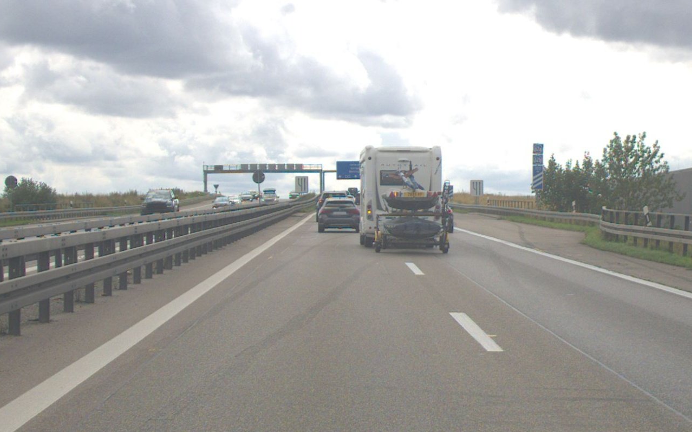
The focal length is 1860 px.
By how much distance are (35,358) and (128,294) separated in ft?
34.4

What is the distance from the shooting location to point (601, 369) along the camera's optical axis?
16.4m

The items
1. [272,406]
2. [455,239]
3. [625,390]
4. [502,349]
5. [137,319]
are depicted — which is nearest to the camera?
[272,406]

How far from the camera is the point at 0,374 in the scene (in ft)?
51.1

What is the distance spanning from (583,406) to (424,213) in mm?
34802

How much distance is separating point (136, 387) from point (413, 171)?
3433cm

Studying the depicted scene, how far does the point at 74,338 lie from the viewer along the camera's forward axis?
1940cm

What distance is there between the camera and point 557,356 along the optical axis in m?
17.5

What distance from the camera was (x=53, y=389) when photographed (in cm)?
1453

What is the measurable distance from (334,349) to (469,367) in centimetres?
203

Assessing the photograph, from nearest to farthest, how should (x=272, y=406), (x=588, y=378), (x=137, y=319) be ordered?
(x=272, y=406)
(x=588, y=378)
(x=137, y=319)

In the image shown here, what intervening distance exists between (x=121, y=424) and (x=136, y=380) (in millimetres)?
2988

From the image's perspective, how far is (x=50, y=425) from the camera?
1219 centimetres

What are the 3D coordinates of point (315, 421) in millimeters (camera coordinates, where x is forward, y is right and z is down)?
(12467, -203, 1375)

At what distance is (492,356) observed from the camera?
1745 centimetres

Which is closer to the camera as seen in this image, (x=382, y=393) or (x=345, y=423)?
(x=345, y=423)

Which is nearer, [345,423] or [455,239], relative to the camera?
[345,423]

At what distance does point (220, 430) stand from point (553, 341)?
7.87 metres

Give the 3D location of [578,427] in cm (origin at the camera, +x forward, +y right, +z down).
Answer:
(1226, 154, 140)

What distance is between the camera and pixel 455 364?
16750 mm

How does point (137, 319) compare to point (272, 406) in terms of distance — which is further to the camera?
point (137, 319)

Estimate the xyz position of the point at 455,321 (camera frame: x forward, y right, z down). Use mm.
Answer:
(22122, 1307, 1252)

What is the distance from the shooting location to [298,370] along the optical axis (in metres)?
15.9
